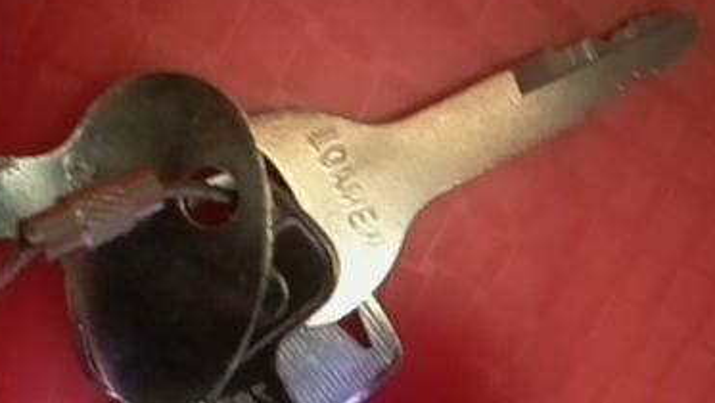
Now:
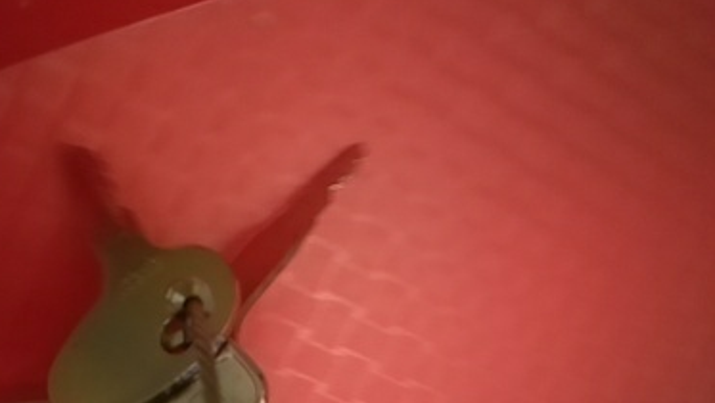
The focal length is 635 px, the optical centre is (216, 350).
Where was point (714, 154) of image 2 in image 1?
out of view
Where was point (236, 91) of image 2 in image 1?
out of view
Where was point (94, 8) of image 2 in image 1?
out of view
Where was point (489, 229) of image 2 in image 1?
out of view
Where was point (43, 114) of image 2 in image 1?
out of view
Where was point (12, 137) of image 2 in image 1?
out of view
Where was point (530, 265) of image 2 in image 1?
out of view
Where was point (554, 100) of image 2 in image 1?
out of view
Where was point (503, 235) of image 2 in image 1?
out of view
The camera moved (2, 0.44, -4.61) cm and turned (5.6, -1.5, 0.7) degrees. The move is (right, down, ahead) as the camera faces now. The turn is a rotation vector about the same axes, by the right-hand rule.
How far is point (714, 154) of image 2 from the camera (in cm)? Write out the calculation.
Same point in image 1: out of view, so can't triangulate
Depth ≈ 14.7 cm
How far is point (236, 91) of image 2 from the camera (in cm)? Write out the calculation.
Same point in image 1: out of view, so can't triangulate
Depth ≈ 12.5 cm
